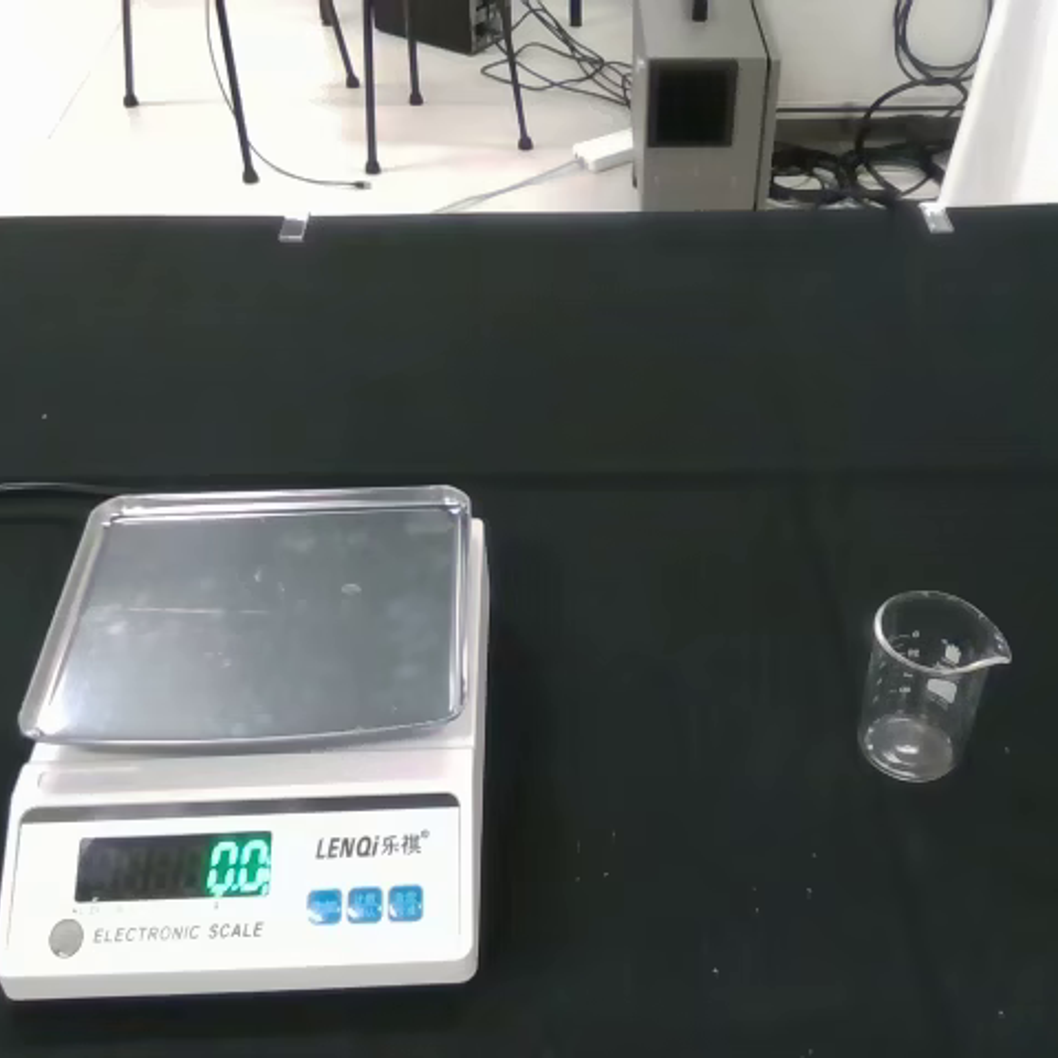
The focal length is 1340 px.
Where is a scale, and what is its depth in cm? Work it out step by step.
Location: (247, 794)
Endpoints: (34, 749), (483, 736)
Size in the image = sqrt((483 - 34)**2 + (749 - 736)**2) = 449 px
True size ~ 18.8 cm
Depth = focal length * true size / size in the image = 1340 * 18.8 / 449 = 56.1 cm
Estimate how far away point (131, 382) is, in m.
0.878
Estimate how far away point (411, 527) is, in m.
0.658
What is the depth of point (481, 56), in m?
3.363
